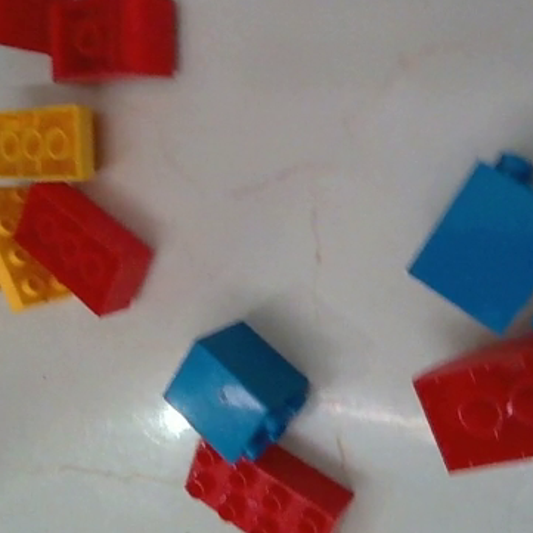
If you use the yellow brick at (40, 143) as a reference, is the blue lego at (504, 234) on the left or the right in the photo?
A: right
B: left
A: right
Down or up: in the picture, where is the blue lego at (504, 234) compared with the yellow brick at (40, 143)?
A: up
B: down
B: down
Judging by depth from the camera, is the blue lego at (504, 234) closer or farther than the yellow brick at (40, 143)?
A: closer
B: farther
A: closer
